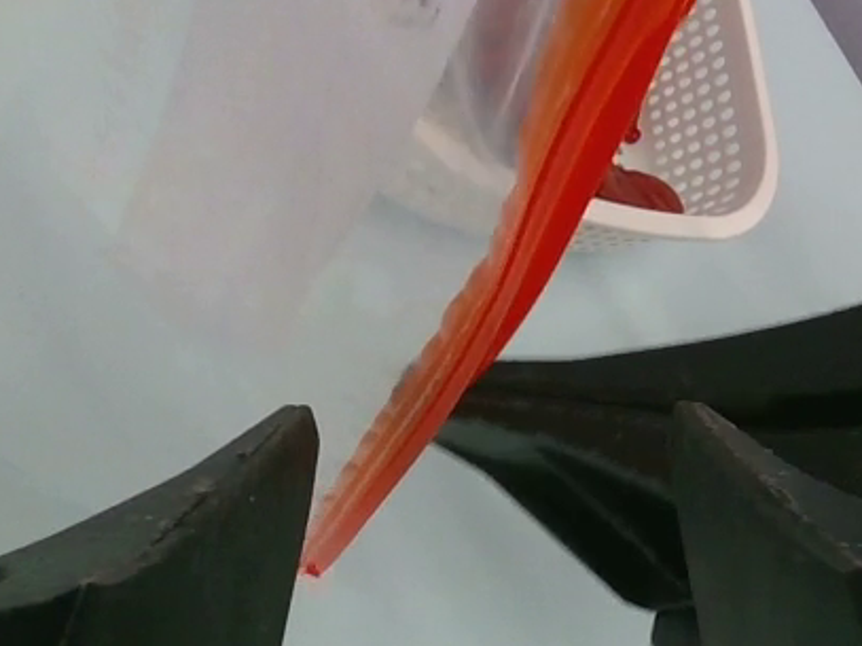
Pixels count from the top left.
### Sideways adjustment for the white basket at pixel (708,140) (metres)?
0.131 m to the right

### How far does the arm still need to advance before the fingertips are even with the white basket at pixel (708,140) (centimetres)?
30.7 cm

